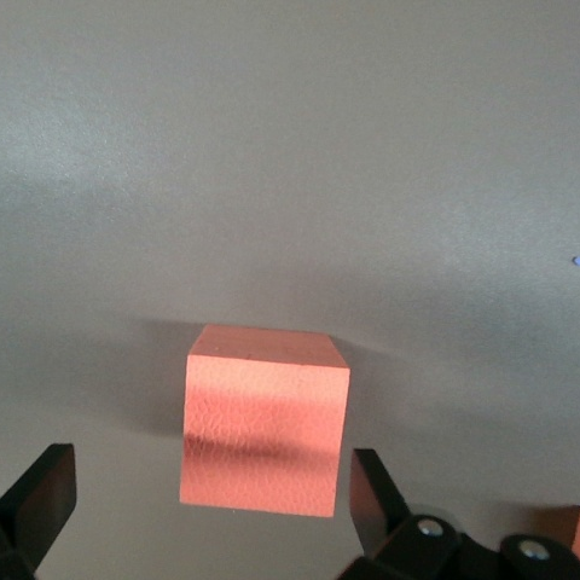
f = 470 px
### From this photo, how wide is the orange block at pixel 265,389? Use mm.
59 mm.

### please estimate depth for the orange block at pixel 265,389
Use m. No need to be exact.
0.17 m.

